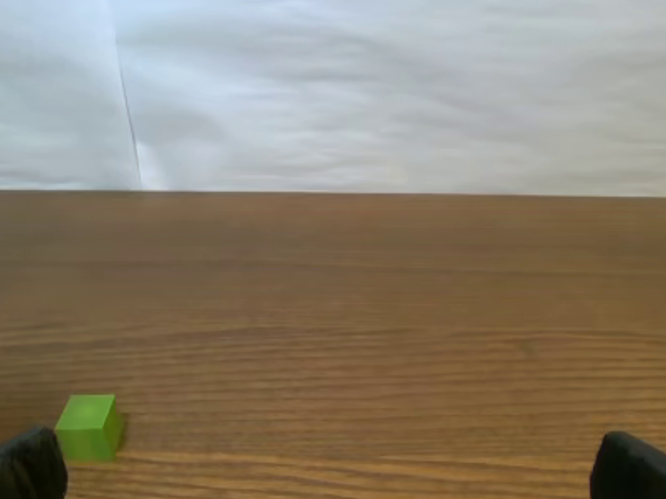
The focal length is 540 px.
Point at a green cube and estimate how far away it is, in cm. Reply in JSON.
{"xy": [90, 427], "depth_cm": 29.2}
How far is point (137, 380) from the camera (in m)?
0.360
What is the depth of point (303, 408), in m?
0.340
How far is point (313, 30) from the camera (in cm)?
52.8
